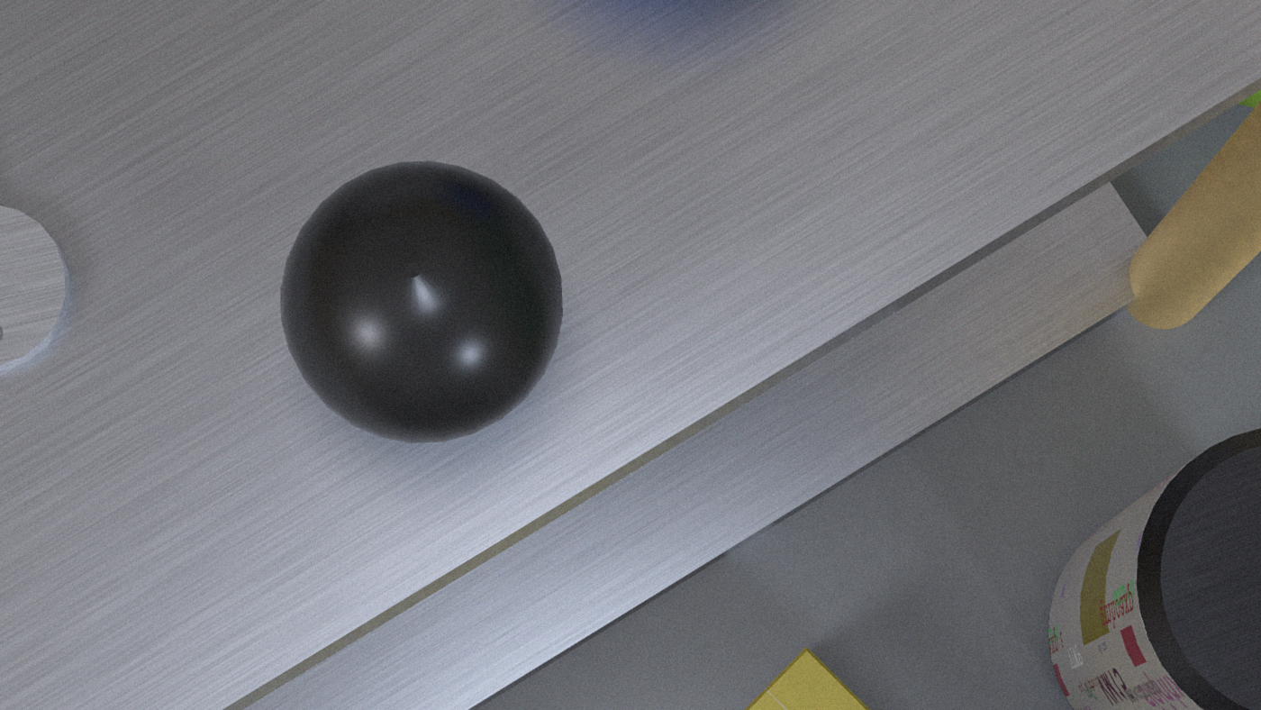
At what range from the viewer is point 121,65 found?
0.441 metres

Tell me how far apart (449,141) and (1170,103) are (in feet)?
0.385

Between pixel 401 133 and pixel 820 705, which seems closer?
pixel 401 133

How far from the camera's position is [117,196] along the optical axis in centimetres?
43.7

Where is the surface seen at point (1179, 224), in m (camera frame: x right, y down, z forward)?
(0.126, -0.030, 0.625)

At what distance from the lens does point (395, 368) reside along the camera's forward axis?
39.3 cm

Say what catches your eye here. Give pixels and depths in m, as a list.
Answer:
- ball (421,302): 0.391 m

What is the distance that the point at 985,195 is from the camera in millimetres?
439

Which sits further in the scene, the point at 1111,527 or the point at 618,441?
the point at 1111,527

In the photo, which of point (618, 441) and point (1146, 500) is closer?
point (618, 441)

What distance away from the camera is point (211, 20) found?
443 millimetres

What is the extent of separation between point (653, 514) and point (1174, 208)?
14.6 centimetres

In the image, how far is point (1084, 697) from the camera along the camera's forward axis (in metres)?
0.650

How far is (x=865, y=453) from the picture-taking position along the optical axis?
674mm

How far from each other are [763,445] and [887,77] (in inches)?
9.50

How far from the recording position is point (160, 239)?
436 millimetres

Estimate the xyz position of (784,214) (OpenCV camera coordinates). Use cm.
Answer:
(2.5, -2.3, 43.8)

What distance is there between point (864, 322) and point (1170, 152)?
28.9cm
